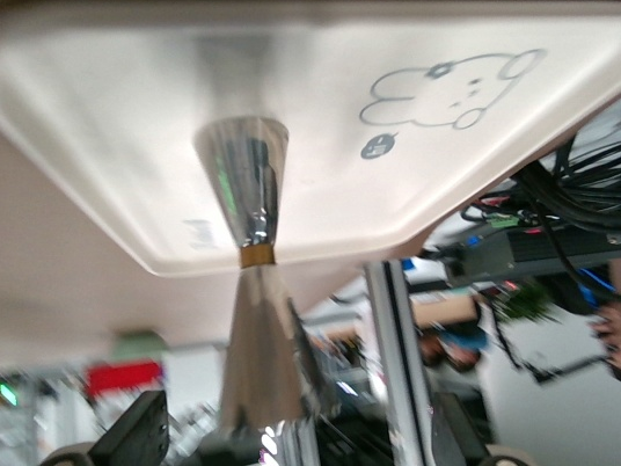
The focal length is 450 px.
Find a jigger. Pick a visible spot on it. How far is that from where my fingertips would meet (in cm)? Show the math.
Where the fingertips would meet: at (299, 418), depth ≈ 16.4 cm
Jigger: at (274, 381), depth ≈ 15.0 cm
Ahead = object depth - fingertip depth = 15.0 - 16.4 = -1.4 cm
Right of the fingertips ≈ -0.8 cm
Down from the fingertips ≈ -1.8 cm
Total distance = √(ahead² + right² + down²) = √((-1.4)² + (-0.8)² + (-1.8)²) = 2.4 cm
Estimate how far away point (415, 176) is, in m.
0.28
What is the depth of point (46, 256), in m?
0.32
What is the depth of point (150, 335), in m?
1.00
